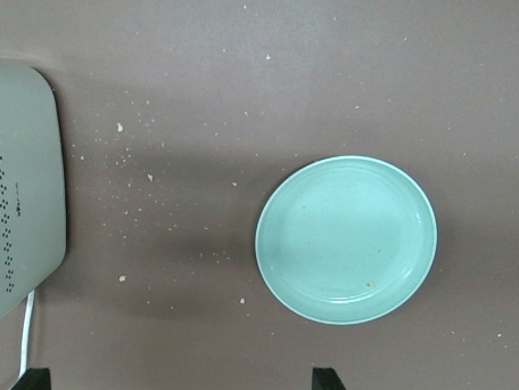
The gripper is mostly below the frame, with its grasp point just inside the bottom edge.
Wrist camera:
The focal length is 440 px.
The left-right offset of the toaster seen at [14, 206] with respect to the end effector is 16.7 centimetres left.
Seen from the camera, the toaster seen at [14, 206] lies at a depth of 39.6 centimetres.
The gripper's vertical error to the toaster seen at [14, 206], expressed in its own frame, is 4.4 centimetres up.
